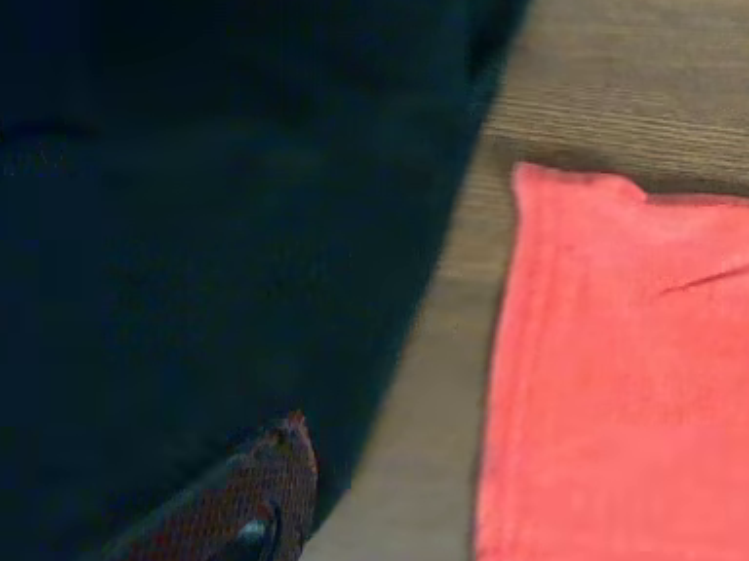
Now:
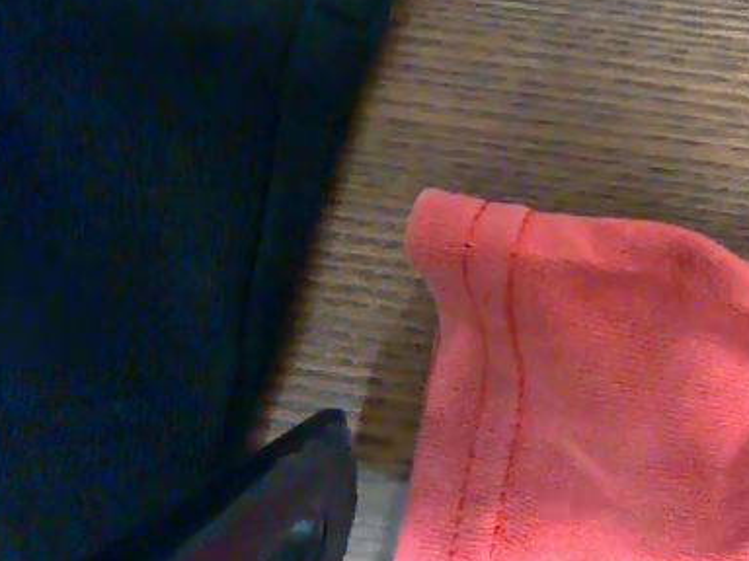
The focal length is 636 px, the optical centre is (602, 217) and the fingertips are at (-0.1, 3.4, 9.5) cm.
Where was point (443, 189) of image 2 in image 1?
[525, 162]
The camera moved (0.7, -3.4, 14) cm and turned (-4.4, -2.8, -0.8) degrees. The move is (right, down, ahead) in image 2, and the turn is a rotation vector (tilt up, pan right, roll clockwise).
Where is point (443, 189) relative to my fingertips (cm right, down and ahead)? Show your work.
In image 1: (525, 162)
Lens distortion: small
With the camera's turn undone = (525, 162) rotated by (4.4, 2.8, 0.8) degrees = (557, 112)
Shift in x = 557 - 443 = 114 px
Pixels from centre = 557 - 602 = -45 px
Depth = (focal length × move right - pixels from centre × move ahead) / shift = (636 × 0.7 - (-45) × 14) / 114 = (445.2 - (-630)) / 114 = 1075.2 / 114 = 9.4 cm
Right of the camera = (x - centre x) × depth / focal length = (443 - 602) × 9.4 / 636 = -2.4 cm
Down from the camera = (y - centre y) × depth / focal length = (189 - 217) × 9.4 / 636 = -0.4 cm
From the fingertips = (right, down, depth) - fingertips = (-2.4, -0.4, 9.4) - (-0.1, 3.4, 9.5) = (-2.3, -3.8, -0.1) cm
Between the fingers? no
